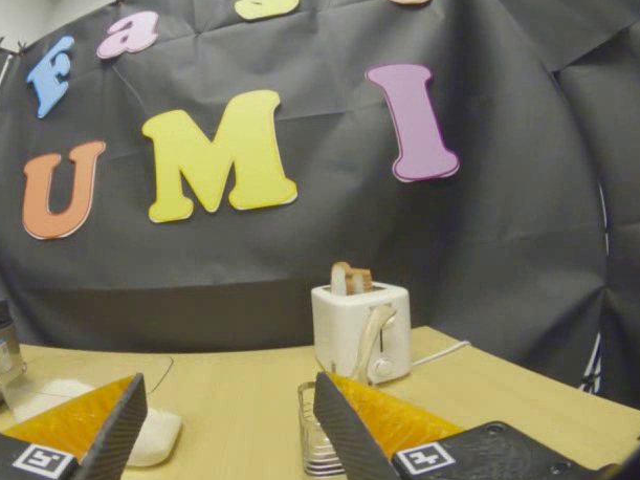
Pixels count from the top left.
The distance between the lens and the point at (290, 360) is 65.0 cm.
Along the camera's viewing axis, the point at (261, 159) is 73.3 cm out.
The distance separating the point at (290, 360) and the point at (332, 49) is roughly 82.8 cm.
